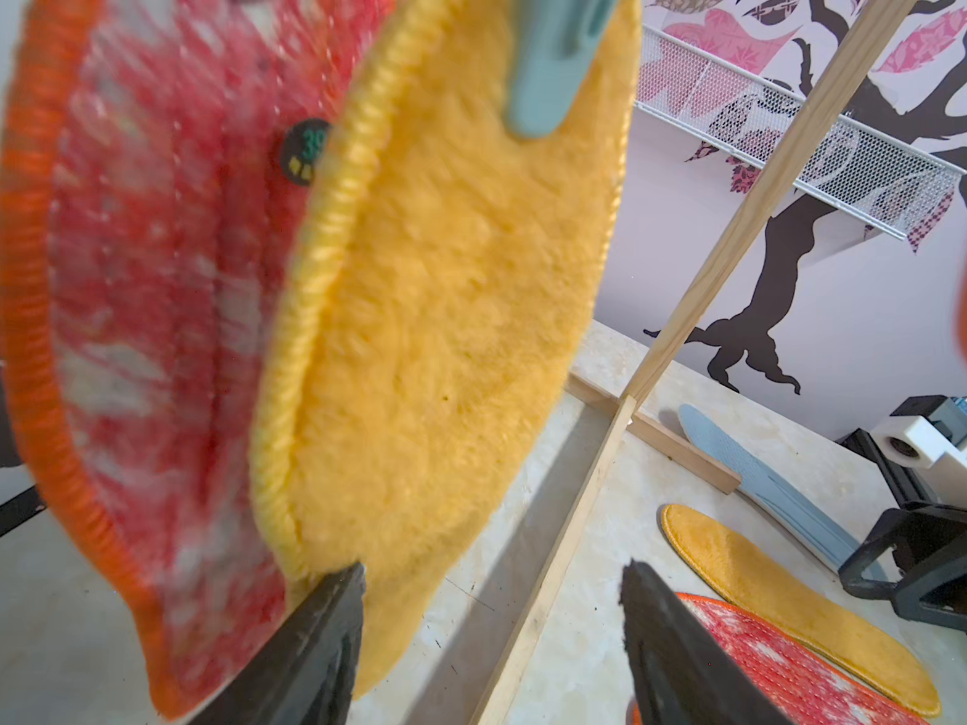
sideways offset the hanging yellow insole at (452, 321) vs gripper
0.8 cm left.
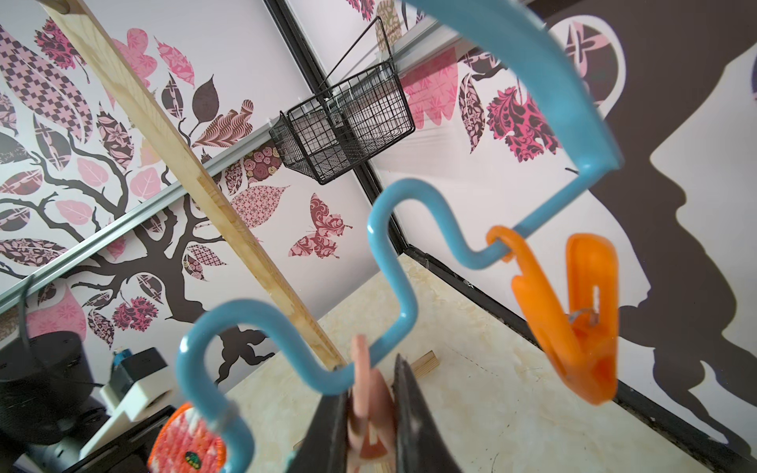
sideways offset the pink clothespin at (363, 369) vs gripper
0.2 cm left.
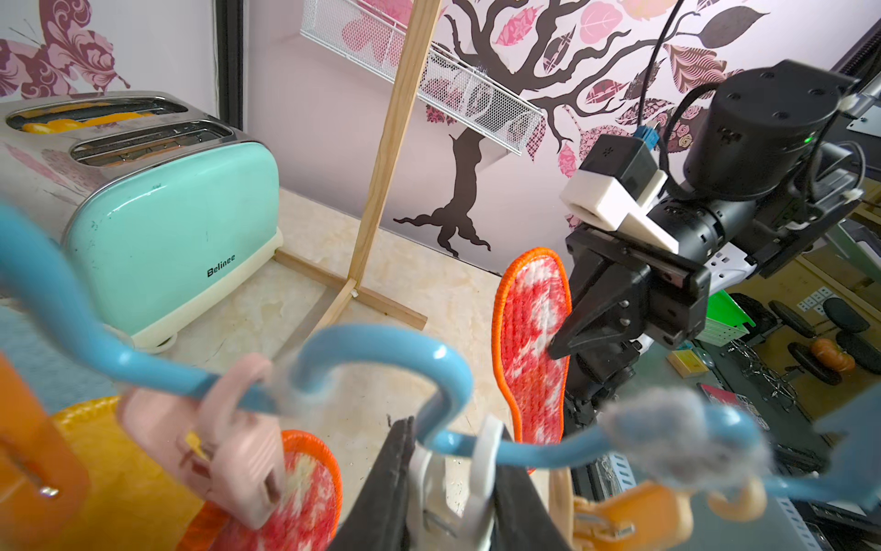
sideways offset the white clothespin at (487, 448) vs gripper
1.1 cm right.
